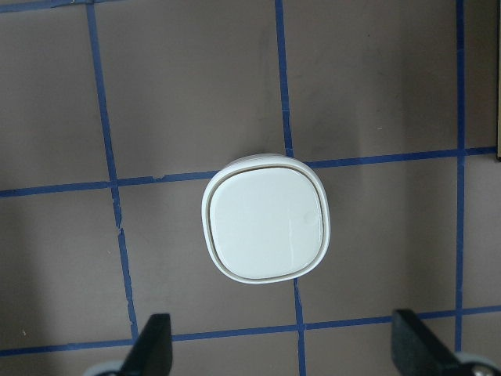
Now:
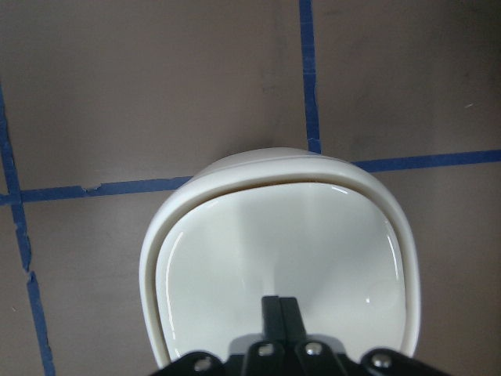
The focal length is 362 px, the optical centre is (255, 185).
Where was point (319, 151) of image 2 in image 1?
[292, 155]
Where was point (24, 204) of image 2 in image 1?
[119, 187]
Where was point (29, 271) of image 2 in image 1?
[120, 228]
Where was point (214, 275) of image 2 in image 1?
[235, 211]
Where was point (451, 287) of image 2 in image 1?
[375, 238]
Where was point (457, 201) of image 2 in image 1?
[376, 185]
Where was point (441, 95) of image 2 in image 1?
[363, 122]
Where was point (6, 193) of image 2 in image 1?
[108, 180]
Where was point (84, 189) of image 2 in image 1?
[154, 178]
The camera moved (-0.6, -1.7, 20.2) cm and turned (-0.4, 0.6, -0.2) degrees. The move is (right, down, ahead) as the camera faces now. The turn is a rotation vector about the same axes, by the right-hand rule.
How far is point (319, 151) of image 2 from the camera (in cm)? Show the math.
Same point in image 1: (292, 155)
Lens distortion: small
Corrected for the turn = (292, 155) rotated by (0.4, -0.6, 0.2) degrees = (288, 153)
Parallax in x = 288 - 319 = -31 px
Pixels from centre = 288 - 255 = 33 px
Depth = (focal length * move right - pixels from centre * move ahead) / parallax = (362 * (-0.6) - 33 * 20.2) / (-31) = (-217.2 - 666.6) / (-31) = -883.8 / (-31) = 28.5 cm
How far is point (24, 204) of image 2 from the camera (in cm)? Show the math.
Same point in image 1: (119, 187)
Lens distortion: small
Corrected for the turn = (119, 187) rotated by (0.4, -0.6, 0.2) degrees = (115, 184)
Parallax in x = 115 - 24 = 91 px
Pixels from centre = 115 - 255 = -140 px
Depth = (focal length * move right - pixels from centre * move ahead) / parallax = (362 * (-0.6) - (-140) * 20.2) / 91 = (-217.2 - (-2828)) / 91 = 2610.8 / 91 = 28.7 cm
